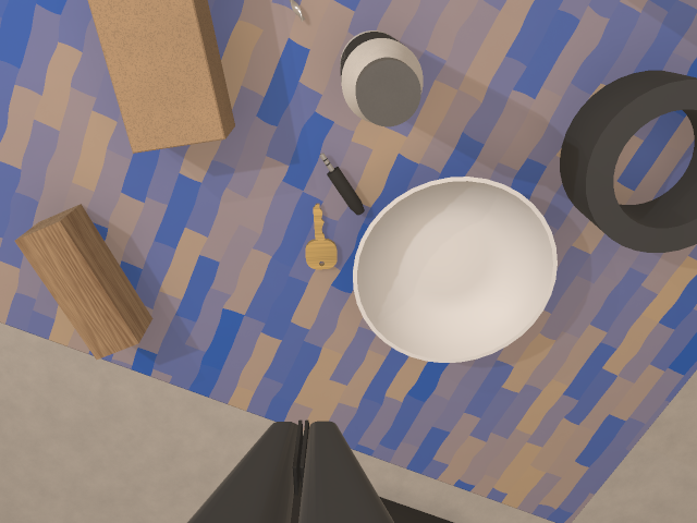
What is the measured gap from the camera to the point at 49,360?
1.317 m

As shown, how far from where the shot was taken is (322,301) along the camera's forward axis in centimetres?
46.4

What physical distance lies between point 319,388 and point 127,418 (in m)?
1.040

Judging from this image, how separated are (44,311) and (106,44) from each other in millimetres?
219

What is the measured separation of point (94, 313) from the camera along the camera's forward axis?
1.388ft

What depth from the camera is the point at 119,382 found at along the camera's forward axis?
134.4 cm

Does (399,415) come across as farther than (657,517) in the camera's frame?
No

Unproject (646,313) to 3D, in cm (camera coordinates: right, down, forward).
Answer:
(23.3, 4.0, 47.5)

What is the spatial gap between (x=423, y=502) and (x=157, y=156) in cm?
131.6

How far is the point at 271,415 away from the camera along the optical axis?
0.506m

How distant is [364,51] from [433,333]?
230mm

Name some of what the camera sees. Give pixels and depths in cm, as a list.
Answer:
- bowl [454, 269]: 45.2 cm
- block [86, 281]: 41.3 cm
- key [320, 245]: 44.2 cm
- bottle [381, 78]: 27.7 cm
- box [164, 71]: 35.3 cm
- plug [343, 186]: 41.8 cm

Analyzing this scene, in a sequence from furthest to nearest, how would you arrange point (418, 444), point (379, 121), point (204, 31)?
point (418, 444)
point (204, 31)
point (379, 121)

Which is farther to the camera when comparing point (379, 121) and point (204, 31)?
point (204, 31)

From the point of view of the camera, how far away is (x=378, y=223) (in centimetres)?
41.2

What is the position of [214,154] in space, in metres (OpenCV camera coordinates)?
(-0.092, -0.074, 0.417)

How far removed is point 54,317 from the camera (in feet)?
1.524

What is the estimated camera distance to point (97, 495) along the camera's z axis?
4.828 ft
